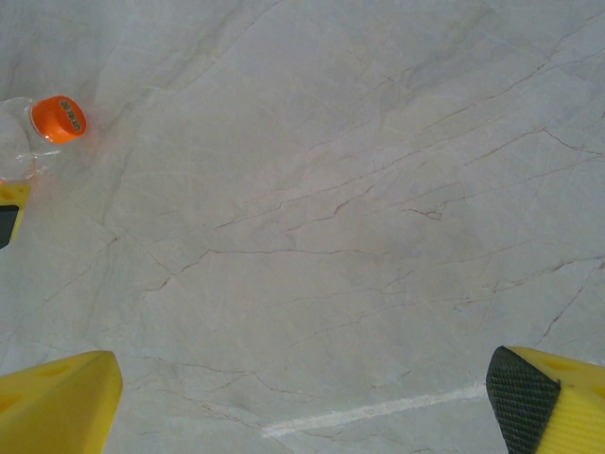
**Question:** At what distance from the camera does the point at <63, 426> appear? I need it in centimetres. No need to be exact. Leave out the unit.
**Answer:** 7

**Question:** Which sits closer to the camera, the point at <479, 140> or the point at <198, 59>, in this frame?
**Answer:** point at <479, 140>

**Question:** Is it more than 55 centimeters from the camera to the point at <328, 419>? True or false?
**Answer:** False

